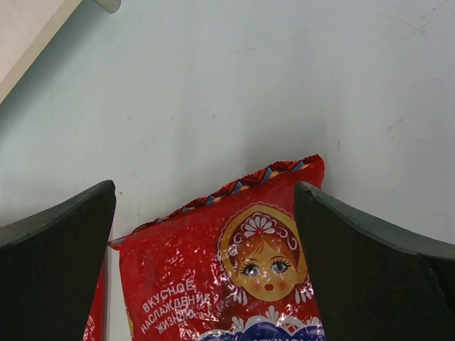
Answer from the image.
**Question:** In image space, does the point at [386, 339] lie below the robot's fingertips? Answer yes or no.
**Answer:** yes

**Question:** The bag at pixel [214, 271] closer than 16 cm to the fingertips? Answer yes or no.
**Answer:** yes

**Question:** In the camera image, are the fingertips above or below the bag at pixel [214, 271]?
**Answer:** above

